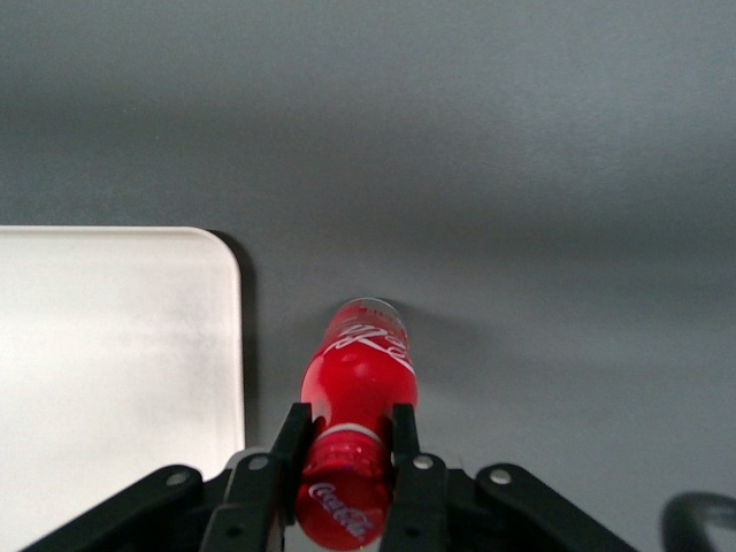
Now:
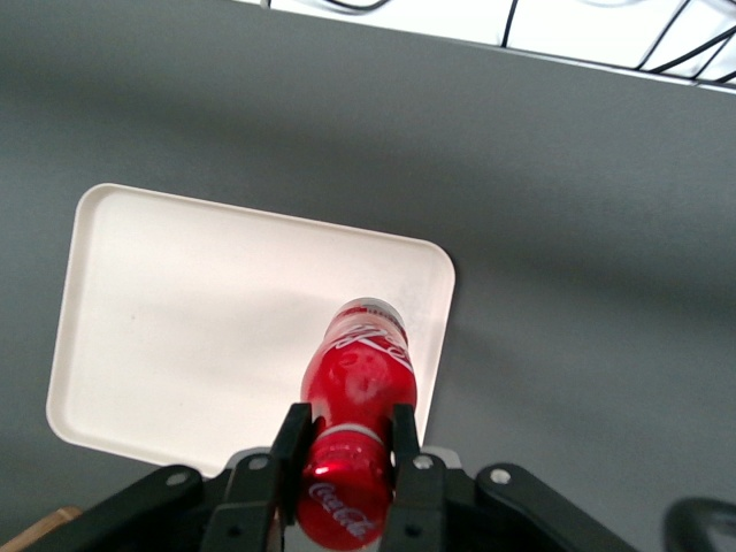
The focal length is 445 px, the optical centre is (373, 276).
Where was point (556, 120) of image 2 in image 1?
[335, 23]
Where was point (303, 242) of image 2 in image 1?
[29, 251]
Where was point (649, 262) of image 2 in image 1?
[490, 197]
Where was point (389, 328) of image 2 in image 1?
moved
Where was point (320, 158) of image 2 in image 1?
[24, 130]
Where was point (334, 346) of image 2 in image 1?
moved
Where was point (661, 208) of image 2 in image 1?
[494, 122]
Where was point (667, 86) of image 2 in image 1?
out of view
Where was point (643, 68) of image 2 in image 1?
out of view
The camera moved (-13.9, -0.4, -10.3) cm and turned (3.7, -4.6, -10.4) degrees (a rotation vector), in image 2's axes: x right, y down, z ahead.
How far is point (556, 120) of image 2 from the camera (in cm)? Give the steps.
In image 1: (335, 23)
Lens distortion: small
With the camera's turn undone = (335, 23) rotated by (-3.7, 4.6, 10.4) degrees = (413, 60)
Disparity in x = 413 - 556 = -143 px
Pixels from centre = 413 - 373 = 40 px
Depth = (focal length · move right - pixels from centre · move ahead) / disparity = (445 · (-13.9) - 40 · (-10.3)) / (-143) = (-6185.5 - (-412)) / (-143) = -5773.5 / (-143) = 40.4 cm
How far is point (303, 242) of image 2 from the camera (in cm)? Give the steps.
In image 1: (29, 251)
Lens distortion: small
With the camera's turn undone = (29, 251) rotated by (-3.7, 4.6, 10.4) degrees = (91, 225)
Disparity in x = 91 - 303 = -212 px
Pixels from centre = 91 - 373 = -282 px
Depth = (focal length · move right - pixels from centre · move ahead) / disparity = (445 · (-13.9) - (-282) · (-10.3)) / (-212) = (-6185.5 - 2904.6) / (-212) = -9090.1 / (-212) = 42.9 cm
